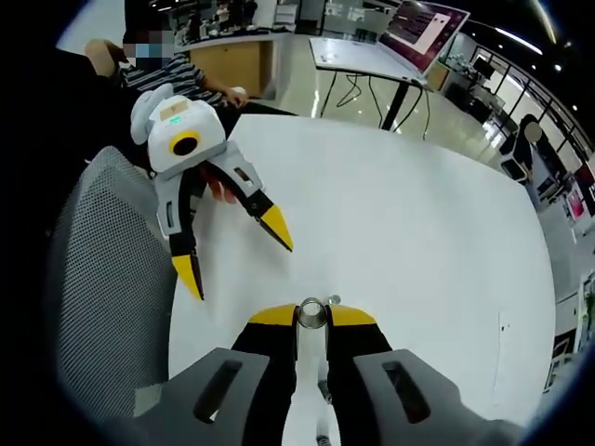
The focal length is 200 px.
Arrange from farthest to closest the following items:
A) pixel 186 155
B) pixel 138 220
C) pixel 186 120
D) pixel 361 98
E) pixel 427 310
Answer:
pixel 361 98 > pixel 427 310 > pixel 138 220 > pixel 186 155 > pixel 186 120

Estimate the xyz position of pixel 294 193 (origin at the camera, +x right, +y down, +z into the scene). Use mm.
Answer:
(-16, -40, 305)

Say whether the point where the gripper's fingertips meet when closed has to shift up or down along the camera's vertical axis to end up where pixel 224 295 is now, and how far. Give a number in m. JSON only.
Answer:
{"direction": "down", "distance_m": 0.034}

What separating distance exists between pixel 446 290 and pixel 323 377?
228mm

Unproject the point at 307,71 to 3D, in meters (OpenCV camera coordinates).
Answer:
(0.040, -2.205, 2.319)

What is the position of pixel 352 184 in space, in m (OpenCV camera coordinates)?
(0.082, -0.060, 0.326)

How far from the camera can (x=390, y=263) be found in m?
0.26

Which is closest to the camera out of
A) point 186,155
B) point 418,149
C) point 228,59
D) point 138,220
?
point 186,155

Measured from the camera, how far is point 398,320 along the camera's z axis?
219 mm

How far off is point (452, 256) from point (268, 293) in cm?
31.0

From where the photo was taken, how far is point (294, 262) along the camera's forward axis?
25.1cm

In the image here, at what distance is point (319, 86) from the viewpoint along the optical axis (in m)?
2.13

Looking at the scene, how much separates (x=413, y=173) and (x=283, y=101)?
1971 millimetres

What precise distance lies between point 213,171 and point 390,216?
0.27m

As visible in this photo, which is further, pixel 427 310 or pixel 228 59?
pixel 228 59

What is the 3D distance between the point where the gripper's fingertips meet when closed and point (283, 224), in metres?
0.09

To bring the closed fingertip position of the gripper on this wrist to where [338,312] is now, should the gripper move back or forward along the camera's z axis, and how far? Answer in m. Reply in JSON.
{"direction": "back", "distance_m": 0.027}

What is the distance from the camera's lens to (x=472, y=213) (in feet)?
1.08

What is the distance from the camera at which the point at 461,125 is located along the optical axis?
240.9 centimetres

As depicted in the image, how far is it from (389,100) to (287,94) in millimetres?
1363

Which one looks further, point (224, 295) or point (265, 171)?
point (265, 171)

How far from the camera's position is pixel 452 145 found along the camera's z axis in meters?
1.92

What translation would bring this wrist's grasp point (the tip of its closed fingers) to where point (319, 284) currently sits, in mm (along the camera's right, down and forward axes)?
(15, 20, 113)

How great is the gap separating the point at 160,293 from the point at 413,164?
526mm

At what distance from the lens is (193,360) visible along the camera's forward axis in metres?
0.17

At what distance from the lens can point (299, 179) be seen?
320 mm

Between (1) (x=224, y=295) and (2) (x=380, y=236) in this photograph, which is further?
(2) (x=380, y=236)
